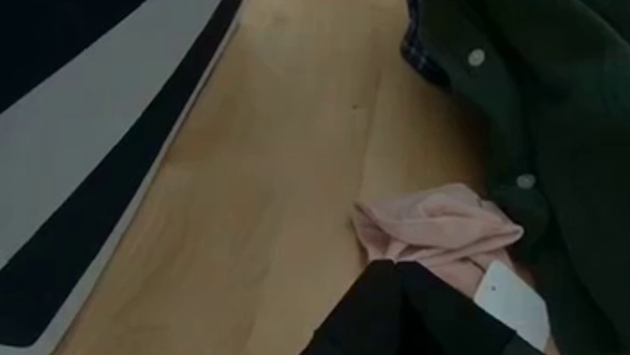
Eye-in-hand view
point (x=451, y=133) or point (x=210, y=230) in front: point (x=210, y=230)
estimated depth of point (x=321, y=124) (mm): 416
depth to point (x=52, y=219) (mm): 235
estimated 3D distance, point (x=52, y=219) to point (x=519, y=108) (mm): 273
est. distance point (x=451, y=133) to point (x=376, y=173) (mm): 74
distance point (x=321, y=124) to point (x=210, y=230) (mm): 120
point (x=417, y=250) camera distance (mm): 324
